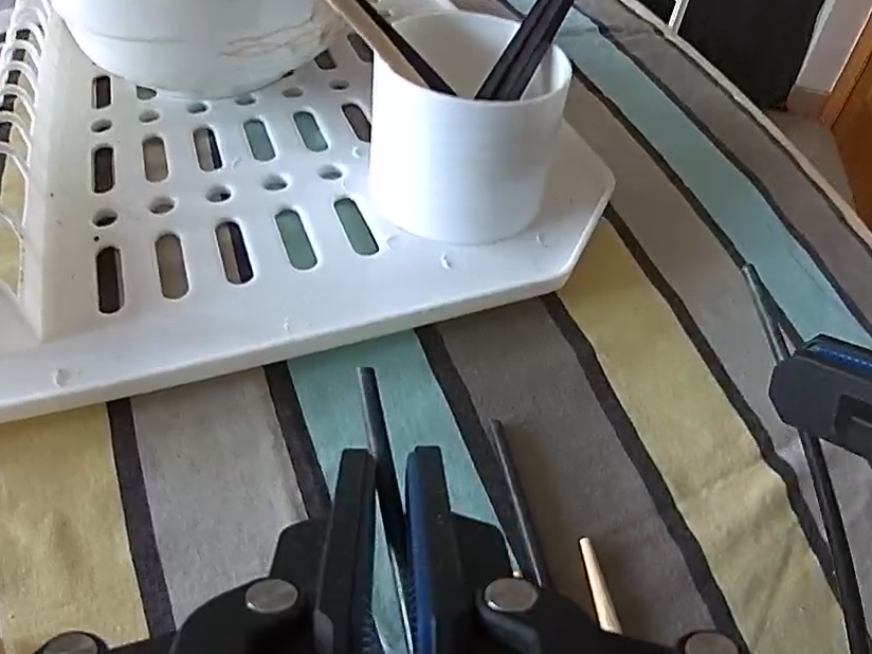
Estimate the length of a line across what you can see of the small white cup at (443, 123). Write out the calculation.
Real span ≈ 6.2 cm
Endpoints: (373, 107), (553, 148)
Apparent span = √((553 − 373)² + (148 − 107)²) = 185 px
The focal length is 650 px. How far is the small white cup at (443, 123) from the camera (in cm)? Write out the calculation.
Distance = focal length × real span ÷ apparent span = 650 × 6.2 ÷ 185 = 21.8 cm
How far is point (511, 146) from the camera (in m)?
0.201
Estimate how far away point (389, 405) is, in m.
0.200
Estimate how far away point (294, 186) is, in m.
0.251
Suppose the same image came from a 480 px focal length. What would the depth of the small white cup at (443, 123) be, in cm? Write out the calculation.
Distance = focal length × real span ÷ apparent span = 480 × 6.2 ÷ 185 = 16.1 cm
